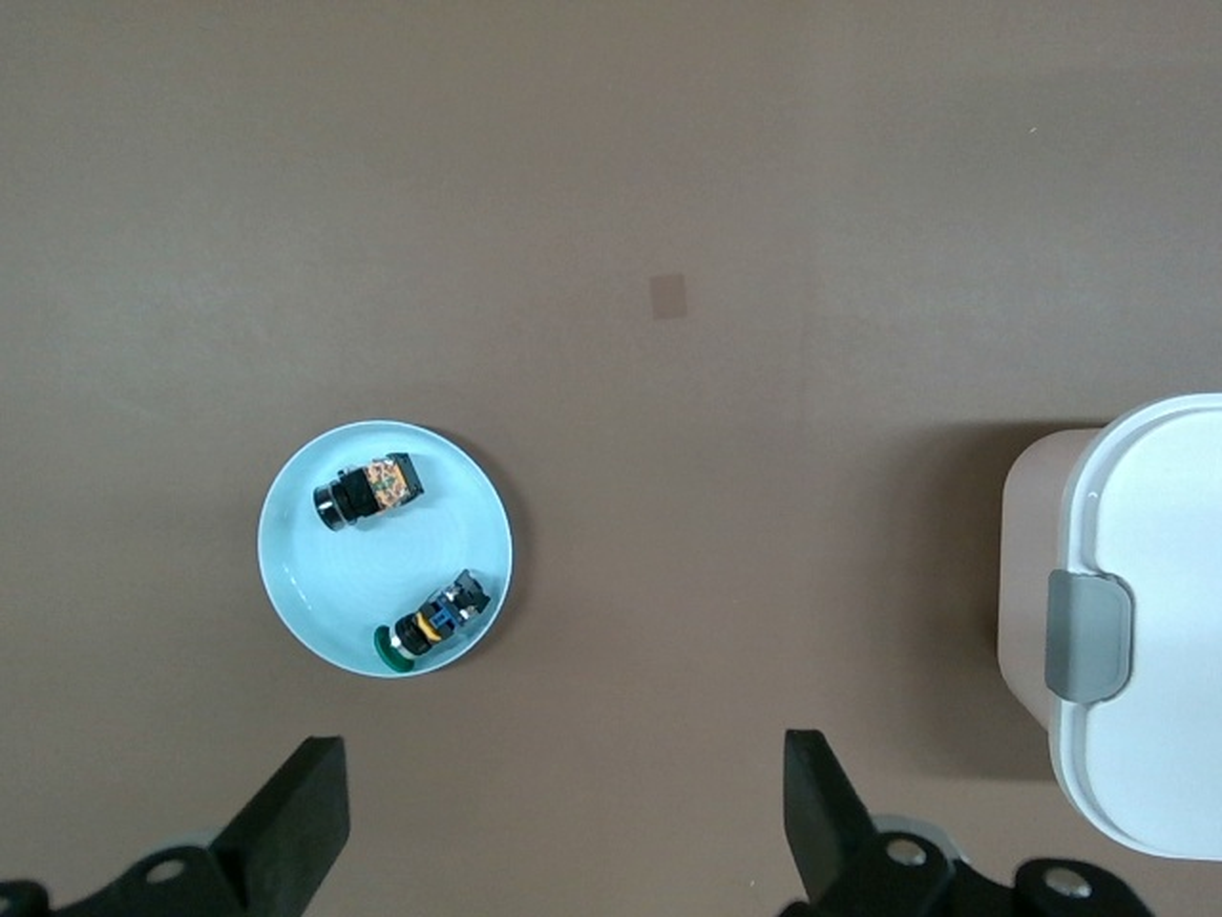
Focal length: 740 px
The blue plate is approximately 19cm in width.
